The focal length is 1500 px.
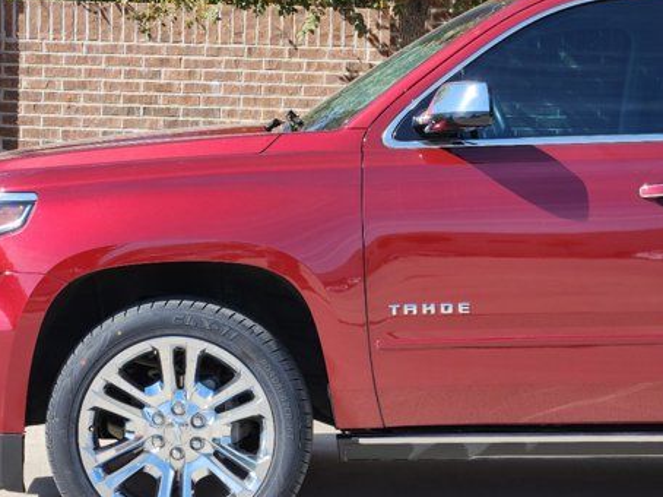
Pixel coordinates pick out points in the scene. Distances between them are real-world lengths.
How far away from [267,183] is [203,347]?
0.59m

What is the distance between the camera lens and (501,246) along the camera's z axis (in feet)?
16.1

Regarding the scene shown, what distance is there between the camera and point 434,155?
16.5ft

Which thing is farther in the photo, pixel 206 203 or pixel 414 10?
pixel 414 10

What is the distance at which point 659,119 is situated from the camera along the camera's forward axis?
5.09 meters

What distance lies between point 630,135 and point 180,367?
171cm

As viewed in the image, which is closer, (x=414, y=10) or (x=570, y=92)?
(x=570, y=92)

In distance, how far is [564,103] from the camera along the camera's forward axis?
5092 millimetres

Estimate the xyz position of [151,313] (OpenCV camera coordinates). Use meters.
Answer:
(-0.60, 0.22, 4.99)

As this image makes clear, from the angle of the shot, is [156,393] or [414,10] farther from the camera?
[414,10]

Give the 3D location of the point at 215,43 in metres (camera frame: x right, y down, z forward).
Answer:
(-0.84, -1.48, 10.85)

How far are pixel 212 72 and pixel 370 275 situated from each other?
20.2 ft

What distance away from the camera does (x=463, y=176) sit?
4973mm

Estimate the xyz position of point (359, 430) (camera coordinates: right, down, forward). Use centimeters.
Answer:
(10, 62, 509)

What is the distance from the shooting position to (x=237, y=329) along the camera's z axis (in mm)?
4984

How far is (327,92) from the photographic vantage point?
11.0 meters

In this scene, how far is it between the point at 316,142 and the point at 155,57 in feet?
19.7

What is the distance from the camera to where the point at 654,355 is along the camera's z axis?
16.2 ft

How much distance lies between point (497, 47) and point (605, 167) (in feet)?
1.82

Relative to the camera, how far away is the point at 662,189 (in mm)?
4934

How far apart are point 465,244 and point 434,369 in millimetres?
423
